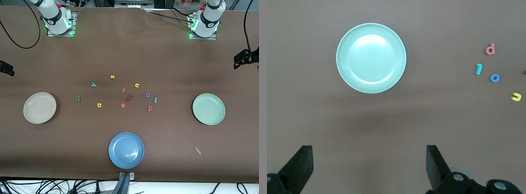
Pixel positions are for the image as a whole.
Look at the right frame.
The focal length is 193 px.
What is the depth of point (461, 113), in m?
0.594
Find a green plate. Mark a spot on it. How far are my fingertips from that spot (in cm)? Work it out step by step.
Where the fingertips would meet: pixel (370, 149), depth ≈ 16.4 cm
Green plate: pixel (371, 58), depth ≈ 56.2 cm
Forward = object depth - fingertip depth = 56.2 - 16.4 = 39.8 cm
Right of the fingertips ≈ -2.1 cm
Down from the fingertips ≈ -11.6 cm
Total distance = √(forward² + right² + down²) = √(39.8² + (-2.1)² + (-11.6)²) = 41.5 cm
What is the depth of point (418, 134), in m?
0.601
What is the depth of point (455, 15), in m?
0.553
